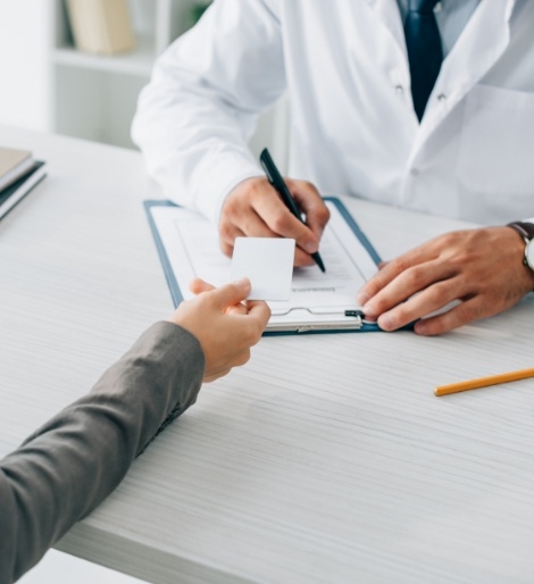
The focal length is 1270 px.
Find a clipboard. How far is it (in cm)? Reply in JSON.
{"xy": [308, 283], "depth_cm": 129.4}
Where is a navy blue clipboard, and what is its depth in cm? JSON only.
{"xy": [300, 331], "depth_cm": 121.8}
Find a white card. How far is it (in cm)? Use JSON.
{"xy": [265, 266], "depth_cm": 126.4}
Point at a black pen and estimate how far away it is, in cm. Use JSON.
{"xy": [284, 193], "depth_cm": 136.2}
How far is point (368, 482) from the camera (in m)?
1.044
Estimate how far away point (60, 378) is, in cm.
112.1
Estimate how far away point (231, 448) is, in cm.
106.8
